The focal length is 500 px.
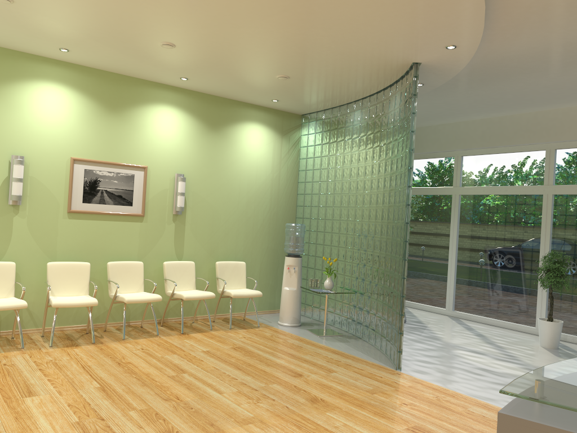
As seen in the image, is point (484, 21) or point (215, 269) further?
point (215, 269)

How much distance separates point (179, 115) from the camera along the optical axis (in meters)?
7.15

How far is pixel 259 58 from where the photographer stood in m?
5.61

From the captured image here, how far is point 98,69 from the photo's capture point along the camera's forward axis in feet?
21.1

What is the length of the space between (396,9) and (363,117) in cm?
298

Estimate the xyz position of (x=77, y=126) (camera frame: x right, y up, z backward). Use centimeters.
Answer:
(-267, 114, -631)

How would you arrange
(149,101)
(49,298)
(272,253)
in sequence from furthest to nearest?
(272,253)
(149,101)
(49,298)

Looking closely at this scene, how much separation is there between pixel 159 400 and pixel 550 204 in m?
6.49

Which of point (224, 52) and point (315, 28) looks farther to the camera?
point (224, 52)

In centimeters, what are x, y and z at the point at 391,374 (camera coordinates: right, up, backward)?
(109, -166, -528)

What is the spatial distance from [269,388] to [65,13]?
3.96 metres

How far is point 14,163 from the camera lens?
5782 mm

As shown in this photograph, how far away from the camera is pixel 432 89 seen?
21.2ft

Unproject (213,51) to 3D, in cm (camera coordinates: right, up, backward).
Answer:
(-83, 181, -548)

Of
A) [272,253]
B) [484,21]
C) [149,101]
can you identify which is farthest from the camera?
[272,253]

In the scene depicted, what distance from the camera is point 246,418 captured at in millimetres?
3890

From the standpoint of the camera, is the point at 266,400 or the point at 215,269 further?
the point at 215,269

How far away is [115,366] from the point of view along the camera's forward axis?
16.3 ft

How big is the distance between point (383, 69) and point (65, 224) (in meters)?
4.31

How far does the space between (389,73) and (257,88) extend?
1938mm

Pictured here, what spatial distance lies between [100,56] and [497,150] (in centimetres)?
637

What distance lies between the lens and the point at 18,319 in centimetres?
543

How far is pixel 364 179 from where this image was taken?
6.95 metres
